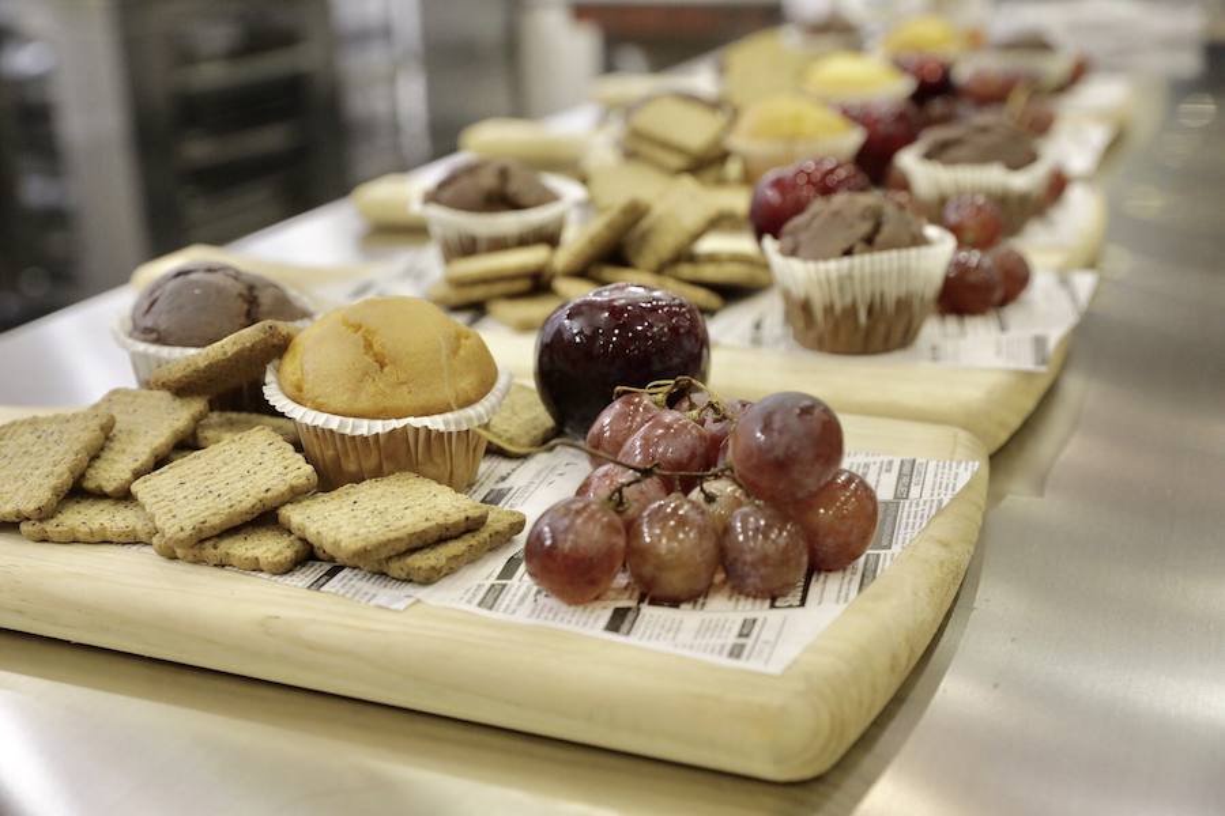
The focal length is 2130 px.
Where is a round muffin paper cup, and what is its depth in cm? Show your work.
Pixel: (392, 439)
Edges: (264, 396), (485, 442)
Span in the image = sqrt((485 - 264)^2 + (442 - 396)^2) = 226 px
True span ≈ 6.9 cm
Distance = focal length * true span / span in the image = 2130 * 6.9 / 226 = 65.0 cm
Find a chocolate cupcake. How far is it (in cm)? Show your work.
Pixel: (858, 272)
Edges: (776, 280), (948, 263)
Span in the image = sqrt((948 - 776)^2 + (280 - 263)^2) = 173 px
True span ≈ 6.4 cm
Distance = focal length * true span / span in the image = 2130 * 6.4 / 173 = 78.8 cm
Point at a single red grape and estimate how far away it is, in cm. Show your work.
Pixel: (786, 446)
Edges: (739, 479), (833, 414)
Span in the image = sqrt((833 - 739)^2 + (479 - 414)^2) = 114 px
True span ≈ 3.1 cm
Distance = focal length * true span / span in the image = 2130 * 3.1 / 114 = 57.9 cm
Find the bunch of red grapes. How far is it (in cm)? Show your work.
Pixel: (704, 498)
Edges: (532, 525), (859, 476)
Span in the image = sqrt((859 - 532)^2 + (525 - 476)^2) = 331 px
True span ≈ 9.1 cm
Distance = focal length * true span / span in the image = 2130 * 9.1 / 331 = 58.6 cm
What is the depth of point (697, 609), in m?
0.586
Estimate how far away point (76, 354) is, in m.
0.839
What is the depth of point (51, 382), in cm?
80.8
